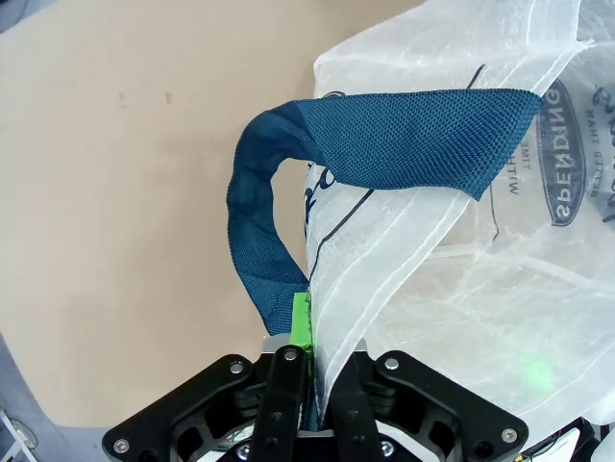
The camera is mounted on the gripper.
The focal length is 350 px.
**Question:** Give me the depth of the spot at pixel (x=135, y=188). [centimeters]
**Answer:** Somewhere near 36.4 cm.

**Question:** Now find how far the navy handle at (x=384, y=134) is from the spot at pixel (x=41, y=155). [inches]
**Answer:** Somewhere around 17.1 in.

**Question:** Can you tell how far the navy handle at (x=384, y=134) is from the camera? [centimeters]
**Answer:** Maybe 11.4 cm.

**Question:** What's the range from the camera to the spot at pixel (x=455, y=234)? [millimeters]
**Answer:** Around 360 mm.

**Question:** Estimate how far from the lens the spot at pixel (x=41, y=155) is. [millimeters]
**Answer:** 344 mm.

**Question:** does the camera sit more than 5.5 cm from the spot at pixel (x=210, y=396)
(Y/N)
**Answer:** Y.

